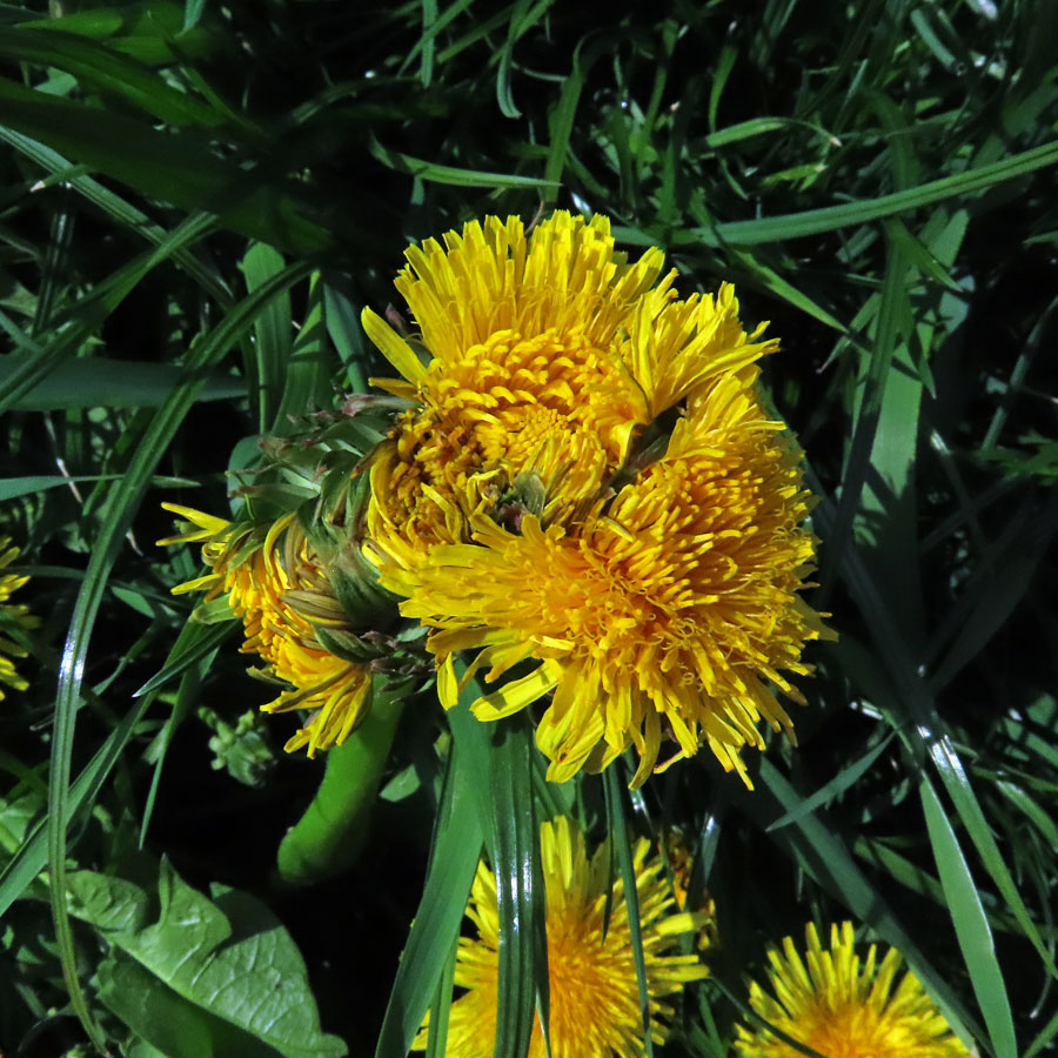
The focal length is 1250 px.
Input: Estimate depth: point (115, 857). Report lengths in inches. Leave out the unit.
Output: 9.1
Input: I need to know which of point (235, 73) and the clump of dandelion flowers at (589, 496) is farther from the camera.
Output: point (235, 73)
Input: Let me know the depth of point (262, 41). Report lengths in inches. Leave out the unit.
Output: 9.3
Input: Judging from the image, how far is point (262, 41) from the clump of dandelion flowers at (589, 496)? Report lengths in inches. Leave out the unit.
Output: 4.9
